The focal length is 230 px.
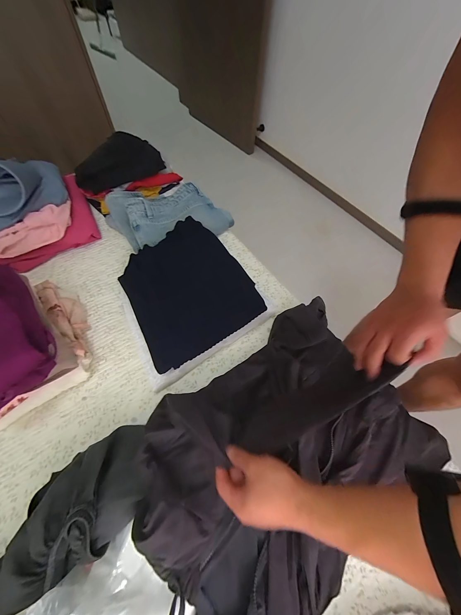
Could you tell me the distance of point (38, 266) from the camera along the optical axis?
632mm

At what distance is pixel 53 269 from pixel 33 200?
170 millimetres

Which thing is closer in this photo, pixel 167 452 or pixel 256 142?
pixel 167 452

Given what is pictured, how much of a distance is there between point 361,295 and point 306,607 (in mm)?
1398

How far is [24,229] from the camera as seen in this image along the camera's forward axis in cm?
56.8

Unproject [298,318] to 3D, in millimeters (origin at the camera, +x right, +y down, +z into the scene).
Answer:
(156, 26, 534)

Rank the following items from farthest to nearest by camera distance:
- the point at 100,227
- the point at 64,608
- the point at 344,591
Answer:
the point at 100,227
the point at 344,591
the point at 64,608

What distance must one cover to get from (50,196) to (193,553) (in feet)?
2.64

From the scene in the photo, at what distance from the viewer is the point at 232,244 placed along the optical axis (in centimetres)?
68.2

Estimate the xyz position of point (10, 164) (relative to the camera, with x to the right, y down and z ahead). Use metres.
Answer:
(-0.505, -0.330, 0.536)

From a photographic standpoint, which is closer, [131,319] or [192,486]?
[192,486]

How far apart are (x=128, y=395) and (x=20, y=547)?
9.07 inches

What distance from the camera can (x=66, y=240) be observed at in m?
0.61

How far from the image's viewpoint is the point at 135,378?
0.50m

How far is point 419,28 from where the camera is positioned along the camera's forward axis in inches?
14.16

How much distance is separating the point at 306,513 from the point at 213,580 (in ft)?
0.65

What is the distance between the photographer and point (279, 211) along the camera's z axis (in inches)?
66.05

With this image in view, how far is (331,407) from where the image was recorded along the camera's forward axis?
0.34 m

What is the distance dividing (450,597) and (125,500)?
1.168 feet

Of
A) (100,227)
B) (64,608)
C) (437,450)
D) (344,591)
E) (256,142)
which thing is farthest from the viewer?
(256,142)

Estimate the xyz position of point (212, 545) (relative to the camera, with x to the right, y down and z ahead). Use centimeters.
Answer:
(-2.5, 33.2, 32.4)

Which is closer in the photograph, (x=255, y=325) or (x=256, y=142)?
(x=255, y=325)

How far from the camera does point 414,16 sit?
349 mm
